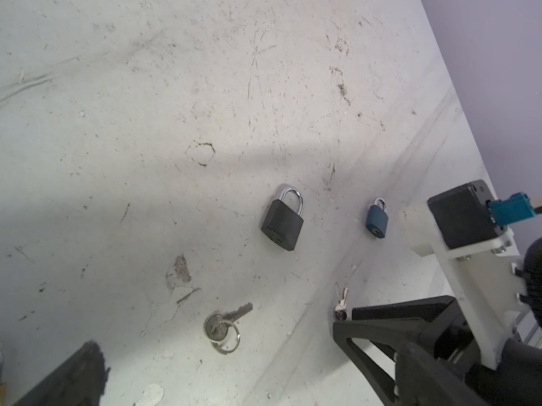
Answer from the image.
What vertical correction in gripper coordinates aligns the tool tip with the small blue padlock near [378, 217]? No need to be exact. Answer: 7 cm down.
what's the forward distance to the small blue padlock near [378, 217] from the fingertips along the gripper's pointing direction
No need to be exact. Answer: Roughly 21 cm.
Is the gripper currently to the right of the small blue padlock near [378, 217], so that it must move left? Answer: No.
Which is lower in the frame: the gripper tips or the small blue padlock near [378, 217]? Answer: The gripper tips.
